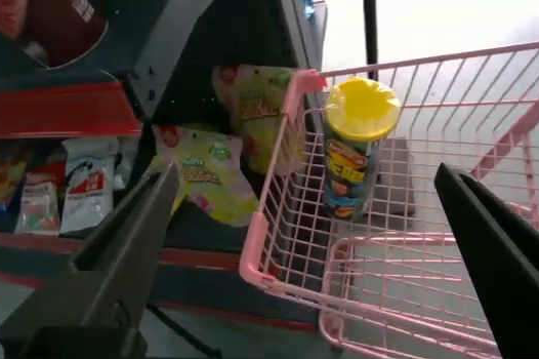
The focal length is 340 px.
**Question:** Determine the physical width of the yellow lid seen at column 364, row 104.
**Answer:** about 6.8 cm

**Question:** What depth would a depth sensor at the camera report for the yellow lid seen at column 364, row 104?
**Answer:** about 32.2 cm

